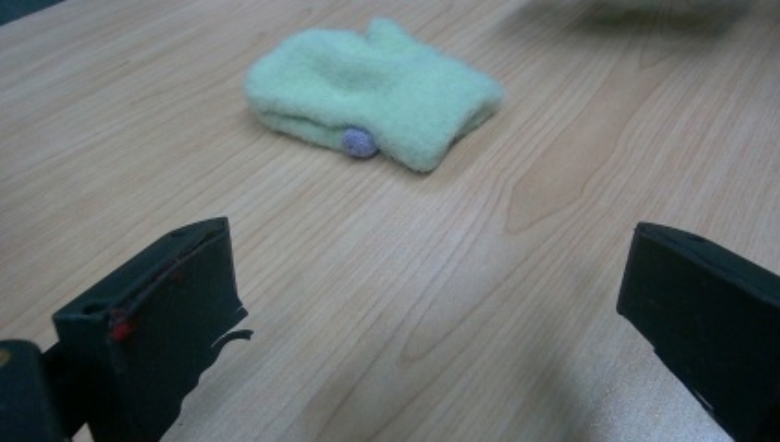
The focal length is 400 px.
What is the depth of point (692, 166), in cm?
15.3
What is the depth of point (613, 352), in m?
0.112
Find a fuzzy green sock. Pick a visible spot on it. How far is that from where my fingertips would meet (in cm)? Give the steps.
Where the fingertips would meet: at (424, 247), depth ≈ 11.4 cm
Fuzzy green sock: at (367, 93), depth ≈ 18.0 cm
Ahead = object depth − fingertip depth = 18.0 − 11.4 = 6.6 cm
Right of the fingertips ≈ -2.0 cm
Down from the fingertips ≈ -6.5 cm
Straight-line distance = √(ahead² + right² + down²) = √(6.6² + (-2.0)² + (-6.5)²) = 9.5 cm
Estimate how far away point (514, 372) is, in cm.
11.2
